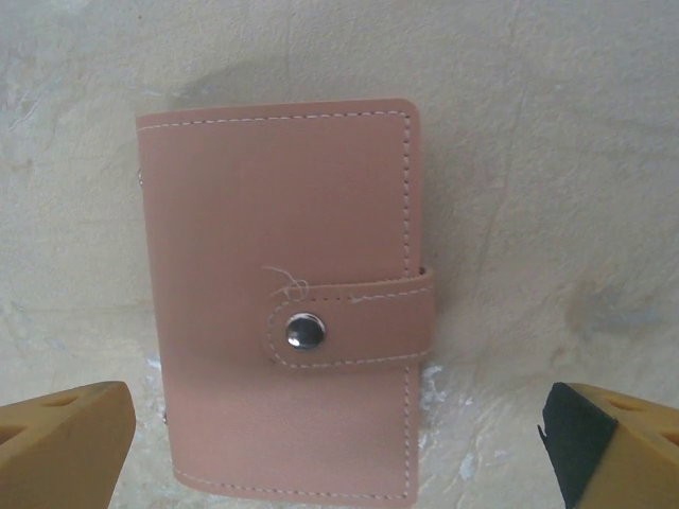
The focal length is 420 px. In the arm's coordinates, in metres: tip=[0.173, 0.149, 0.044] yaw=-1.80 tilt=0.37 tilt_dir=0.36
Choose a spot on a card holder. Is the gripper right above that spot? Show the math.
Card holder: pixel (281, 297)
Spot straight below the gripper: (348, 382)
Error right in the image ~ -0.016 m
Error up in the image ~ 0.022 m
Image right, in the arm's axes = (cos(yaw), sin(yaw)) = (cos(-1.80), sin(-1.80)) = (-0.227, -0.974)
Image up, in the arm's axes = (-sin(yaw), cos(yaw)) = (0.974, -0.227)
Move = error right * image right + error up * image up = -0.016 * (-0.227, -0.974) + 0.022 * (0.974, -0.227) = (0.025, 0.011) m
New position = tip + move = (0.173, 0.149) + (0.025, 0.011) = (0.198, 0.160) m
Distance to move = sqrt(0.025**2 + 0.011**2) = 0.027 m
Lined up (within 0.02 m)? 0.027 >= 0.02, so no
